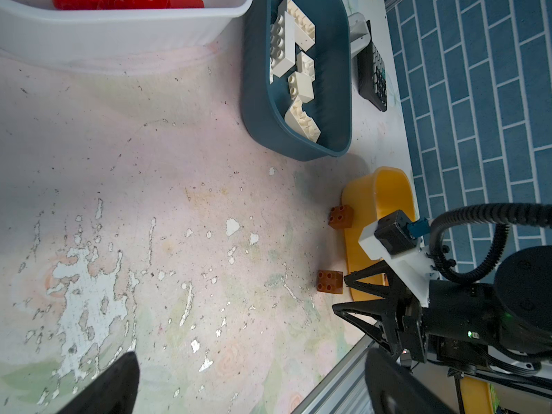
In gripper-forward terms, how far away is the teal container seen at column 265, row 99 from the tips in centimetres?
22.1 cm

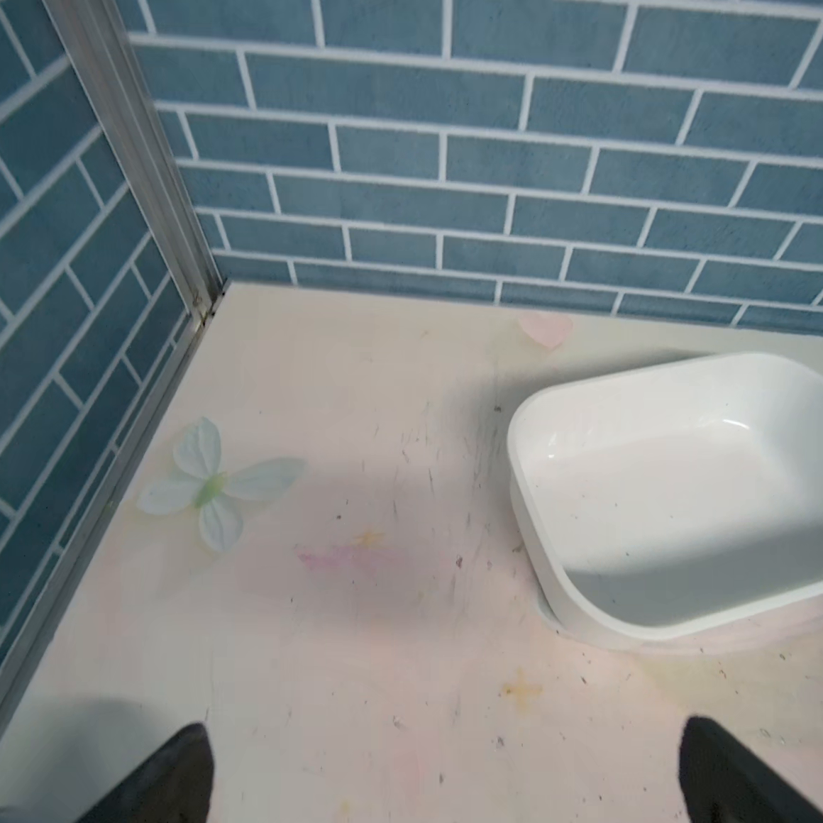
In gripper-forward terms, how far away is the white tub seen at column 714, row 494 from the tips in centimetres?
24.8 cm

